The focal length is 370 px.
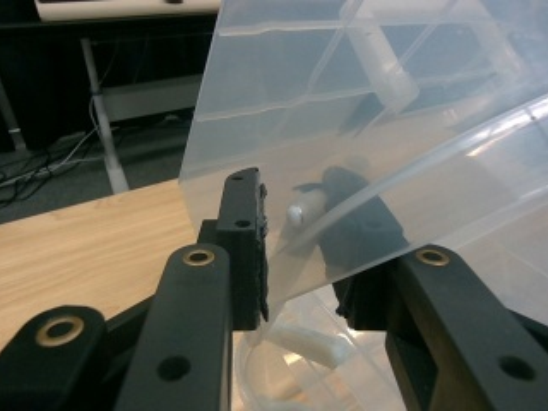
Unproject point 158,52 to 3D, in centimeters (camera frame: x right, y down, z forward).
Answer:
(-53.0, -70.2, 168.5)

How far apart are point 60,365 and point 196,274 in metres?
0.026

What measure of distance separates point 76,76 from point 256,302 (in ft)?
6.446

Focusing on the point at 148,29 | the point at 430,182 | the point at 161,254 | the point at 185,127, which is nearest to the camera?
the point at 430,182

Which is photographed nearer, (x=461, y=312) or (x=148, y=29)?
(x=461, y=312)

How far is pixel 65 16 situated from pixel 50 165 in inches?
37.36

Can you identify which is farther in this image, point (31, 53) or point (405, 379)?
point (31, 53)

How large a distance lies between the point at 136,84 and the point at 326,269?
5.583 ft

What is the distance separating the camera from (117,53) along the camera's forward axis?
1620 millimetres

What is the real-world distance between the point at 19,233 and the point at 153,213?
149mm

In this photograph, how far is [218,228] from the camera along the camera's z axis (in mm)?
84

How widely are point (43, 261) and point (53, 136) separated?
176.0 centimetres

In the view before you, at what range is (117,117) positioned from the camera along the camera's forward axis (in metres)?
1.615

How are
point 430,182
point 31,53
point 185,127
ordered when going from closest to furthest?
1. point 430,182
2. point 31,53
3. point 185,127

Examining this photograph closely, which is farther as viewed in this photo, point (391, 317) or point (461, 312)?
point (391, 317)

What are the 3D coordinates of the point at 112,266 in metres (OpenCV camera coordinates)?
(-0.168, 0.063, 0.380)

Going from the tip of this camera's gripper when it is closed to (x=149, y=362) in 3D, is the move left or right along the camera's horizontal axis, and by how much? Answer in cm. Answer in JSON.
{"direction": "left", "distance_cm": 2.4}

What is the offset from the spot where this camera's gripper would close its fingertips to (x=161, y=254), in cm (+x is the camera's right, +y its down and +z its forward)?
(-12.8, 4.5, 28.3)

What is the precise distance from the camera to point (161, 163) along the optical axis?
5.889ft

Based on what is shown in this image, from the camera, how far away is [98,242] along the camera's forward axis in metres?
0.408

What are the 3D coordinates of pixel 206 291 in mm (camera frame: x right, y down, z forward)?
(-12, 15, 66)

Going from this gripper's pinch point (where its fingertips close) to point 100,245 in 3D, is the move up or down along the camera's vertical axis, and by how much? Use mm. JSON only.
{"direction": "down", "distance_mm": 37}

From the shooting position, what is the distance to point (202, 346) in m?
0.055

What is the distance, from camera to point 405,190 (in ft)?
0.257

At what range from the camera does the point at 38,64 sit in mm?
1652

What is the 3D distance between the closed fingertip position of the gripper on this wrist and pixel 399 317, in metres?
0.043

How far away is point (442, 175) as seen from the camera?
7.6 centimetres
